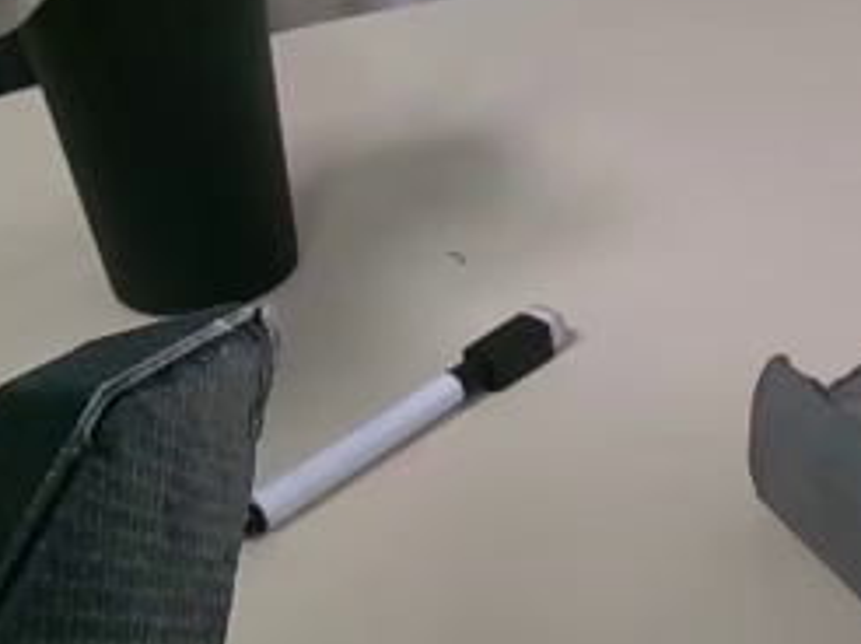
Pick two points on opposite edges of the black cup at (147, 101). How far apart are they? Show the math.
Physical size ≈ 6.3 cm
Edges: (50, 111), (273, 89)
Size in pixels = √((273 − 50)² + (111 − 89)²) = 224 px
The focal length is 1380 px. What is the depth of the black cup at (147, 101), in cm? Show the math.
Depth = focal length × physical size ÷ size in pixels = 1380 × 6.3 ÷ 224 = 38.8 cm
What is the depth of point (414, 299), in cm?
41.5
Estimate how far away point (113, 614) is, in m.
0.070
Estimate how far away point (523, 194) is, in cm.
47.9
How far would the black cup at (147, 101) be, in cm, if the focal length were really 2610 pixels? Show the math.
Depth = focal length × physical size ÷ size in pixels = 2610 × 6.3 ÷ 224 = 73.4 cm
